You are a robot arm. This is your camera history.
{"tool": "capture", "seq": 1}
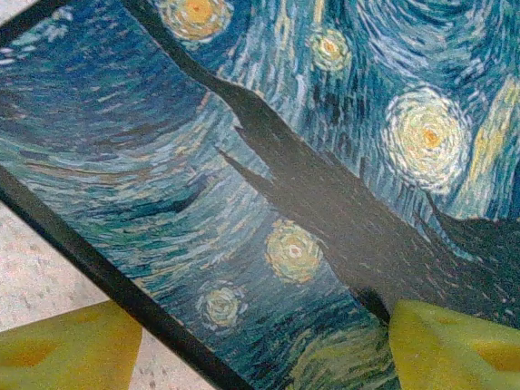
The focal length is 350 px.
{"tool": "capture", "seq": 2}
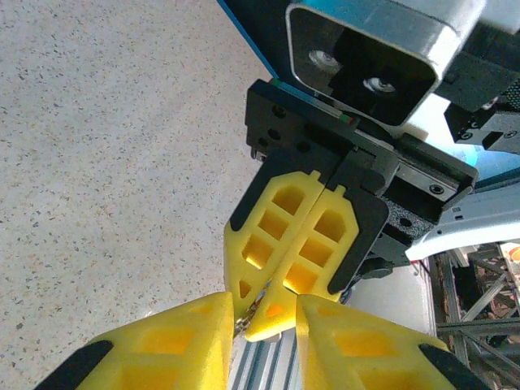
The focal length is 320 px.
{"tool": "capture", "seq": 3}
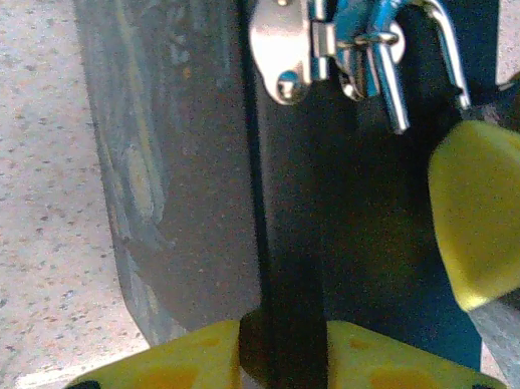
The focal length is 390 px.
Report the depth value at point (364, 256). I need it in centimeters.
9.2

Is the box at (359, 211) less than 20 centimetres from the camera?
yep

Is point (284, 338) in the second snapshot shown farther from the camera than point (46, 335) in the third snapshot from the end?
yep

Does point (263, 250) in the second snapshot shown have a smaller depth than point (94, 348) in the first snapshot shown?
nope

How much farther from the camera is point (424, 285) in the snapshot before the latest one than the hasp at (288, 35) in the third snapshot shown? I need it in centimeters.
82.1

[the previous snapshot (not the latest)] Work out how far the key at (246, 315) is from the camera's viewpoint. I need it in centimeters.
11.6

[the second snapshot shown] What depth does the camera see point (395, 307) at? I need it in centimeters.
68.8

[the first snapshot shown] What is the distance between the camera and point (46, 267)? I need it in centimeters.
14.3

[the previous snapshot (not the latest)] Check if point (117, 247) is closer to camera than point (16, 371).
nope

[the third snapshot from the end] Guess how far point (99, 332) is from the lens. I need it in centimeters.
6.7

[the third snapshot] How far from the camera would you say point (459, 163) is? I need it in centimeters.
8.5

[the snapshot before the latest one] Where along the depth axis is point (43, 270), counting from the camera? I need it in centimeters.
23.1

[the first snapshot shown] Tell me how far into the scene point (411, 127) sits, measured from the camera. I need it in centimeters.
11.3

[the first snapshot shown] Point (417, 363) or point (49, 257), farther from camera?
point (49, 257)

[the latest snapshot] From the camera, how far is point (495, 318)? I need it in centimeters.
7.7

